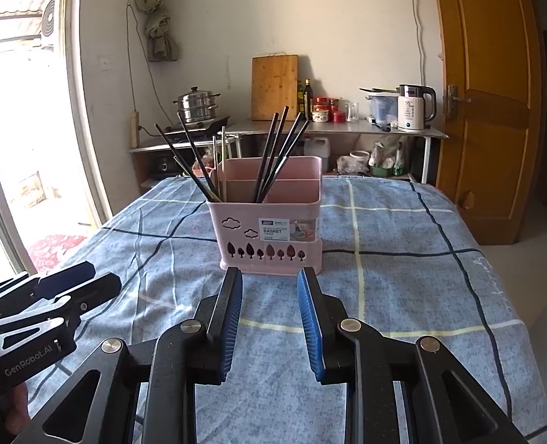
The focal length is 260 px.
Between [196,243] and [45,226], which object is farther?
[45,226]

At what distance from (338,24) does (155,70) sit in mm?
1306

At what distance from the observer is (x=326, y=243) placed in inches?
16.55

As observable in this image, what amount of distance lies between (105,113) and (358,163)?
5.142 ft

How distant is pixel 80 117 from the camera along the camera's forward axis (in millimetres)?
1121

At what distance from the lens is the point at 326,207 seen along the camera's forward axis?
1.736 feet

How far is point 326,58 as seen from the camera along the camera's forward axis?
142.2 cm

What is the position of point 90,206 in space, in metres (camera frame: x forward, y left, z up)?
(1.387, 1.158, 0.082)

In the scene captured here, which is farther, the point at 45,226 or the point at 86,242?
the point at 45,226

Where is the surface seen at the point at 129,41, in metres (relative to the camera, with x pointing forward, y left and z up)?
(1.226, 0.932, 1.163)

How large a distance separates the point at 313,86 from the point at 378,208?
4.356 feet

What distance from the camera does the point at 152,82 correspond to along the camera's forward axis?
1.53 meters

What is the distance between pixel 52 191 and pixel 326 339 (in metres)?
4.20

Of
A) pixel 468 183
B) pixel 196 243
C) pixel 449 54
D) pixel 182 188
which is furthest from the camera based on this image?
pixel 468 183

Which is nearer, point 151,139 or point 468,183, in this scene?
point 468,183

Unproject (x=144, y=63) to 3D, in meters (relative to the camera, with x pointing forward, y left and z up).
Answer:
(1.406, 0.883, 1.072)

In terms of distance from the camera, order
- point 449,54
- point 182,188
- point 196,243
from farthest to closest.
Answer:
point 449,54 → point 182,188 → point 196,243

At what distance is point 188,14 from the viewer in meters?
1.40

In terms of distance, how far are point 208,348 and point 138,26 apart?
79.06 inches

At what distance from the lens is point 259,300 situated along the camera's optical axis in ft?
1.06

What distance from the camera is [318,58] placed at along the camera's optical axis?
1431mm

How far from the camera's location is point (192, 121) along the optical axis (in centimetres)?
146.3

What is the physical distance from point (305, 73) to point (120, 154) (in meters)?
1.28
